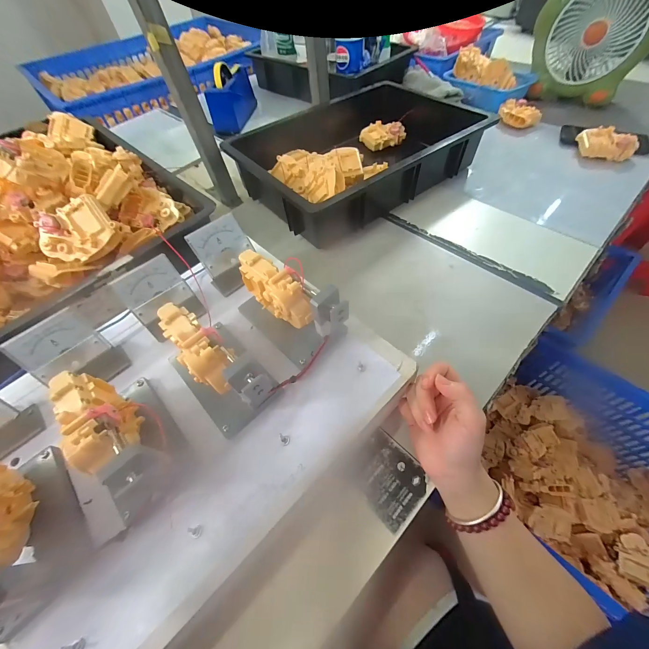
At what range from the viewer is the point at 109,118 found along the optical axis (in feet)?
2.925

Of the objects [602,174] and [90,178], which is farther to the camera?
[602,174]

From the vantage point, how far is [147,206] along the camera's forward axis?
45.9 centimetres

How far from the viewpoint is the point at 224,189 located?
594 mm

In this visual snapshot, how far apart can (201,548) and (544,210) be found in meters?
0.701

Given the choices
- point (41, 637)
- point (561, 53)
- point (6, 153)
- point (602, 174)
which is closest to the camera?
point (41, 637)

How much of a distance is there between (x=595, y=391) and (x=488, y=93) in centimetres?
82.5

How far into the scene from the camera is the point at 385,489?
11.98 inches

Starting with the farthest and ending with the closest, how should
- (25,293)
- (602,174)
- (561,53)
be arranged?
(561,53) > (602,174) > (25,293)

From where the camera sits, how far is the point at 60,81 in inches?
42.86

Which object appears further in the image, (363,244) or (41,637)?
(363,244)

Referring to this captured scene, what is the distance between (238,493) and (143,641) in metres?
0.105

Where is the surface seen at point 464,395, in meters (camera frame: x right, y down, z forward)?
(0.128, 0.065, 0.266)

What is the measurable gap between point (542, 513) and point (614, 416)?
34.7 centimetres

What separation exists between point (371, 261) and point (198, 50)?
1.325 meters

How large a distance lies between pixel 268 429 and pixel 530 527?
29.56 inches

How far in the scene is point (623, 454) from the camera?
0.833m

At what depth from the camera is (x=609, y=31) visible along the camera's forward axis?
0.667m

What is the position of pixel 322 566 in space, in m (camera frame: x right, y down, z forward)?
(-0.002, 0.226, 0.271)

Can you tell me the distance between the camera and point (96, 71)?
1175 millimetres

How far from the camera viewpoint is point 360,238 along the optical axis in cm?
50.2

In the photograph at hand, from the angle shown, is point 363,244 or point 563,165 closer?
point 363,244

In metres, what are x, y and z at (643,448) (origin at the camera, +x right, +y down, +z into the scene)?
(0.870, 0.338, 0.793)
